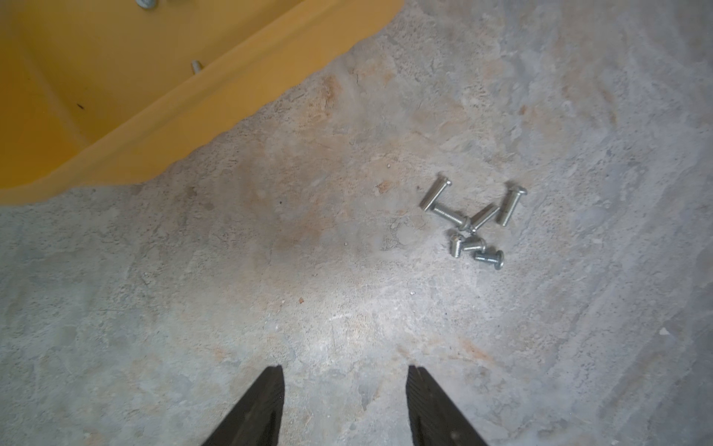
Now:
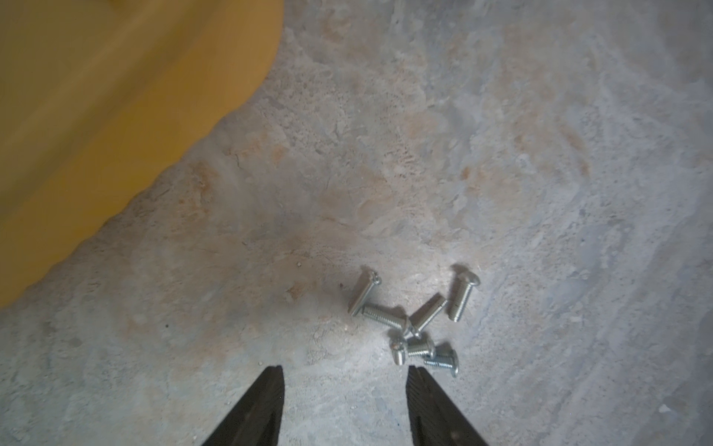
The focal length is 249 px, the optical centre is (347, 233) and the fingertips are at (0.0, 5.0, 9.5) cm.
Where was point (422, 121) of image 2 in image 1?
[495, 66]
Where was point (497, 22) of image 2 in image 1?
[557, 1]
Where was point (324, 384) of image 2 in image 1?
[392, 269]
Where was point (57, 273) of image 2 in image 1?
[208, 148]
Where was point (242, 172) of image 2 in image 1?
[359, 88]
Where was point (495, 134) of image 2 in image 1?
[548, 83]
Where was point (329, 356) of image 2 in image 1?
[400, 246]
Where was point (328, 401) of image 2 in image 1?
[393, 284]
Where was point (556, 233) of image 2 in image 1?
[587, 166]
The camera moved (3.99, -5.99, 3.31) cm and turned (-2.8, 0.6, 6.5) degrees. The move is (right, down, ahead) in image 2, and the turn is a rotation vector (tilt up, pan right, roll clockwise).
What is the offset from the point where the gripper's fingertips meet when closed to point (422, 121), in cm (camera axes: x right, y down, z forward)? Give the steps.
Match in image 1: (495, 66)
Lens distortion: small, but non-square pixels can throw off triangulation
Depth by eye: about 10.2 cm
Right of the camera: about 3.1 cm
Down from the camera: about -4.3 cm
From the fingertips = (right, down, depth) - fingertips = (3.1, -4.3, 10.2) - (0.0, 5.0, 9.5) = (3.1, -9.3, 0.7) cm
Between the fingers? no
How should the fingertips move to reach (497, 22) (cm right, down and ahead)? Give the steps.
Match in image 1: (557, 1)
Lens distortion: small, but non-square pixels can throw off triangulation
Depth by eye: about 9.7 cm
Right of the camera: about 5.8 cm
Down from the camera: about -7.7 cm
From the fingertips = (right, down, depth) - fingertips = (5.8, -7.7, 9.7) - (0.0, 5.0, 9.5) = (5.8, -12.7, 0.2) cm
Between the fingers? no
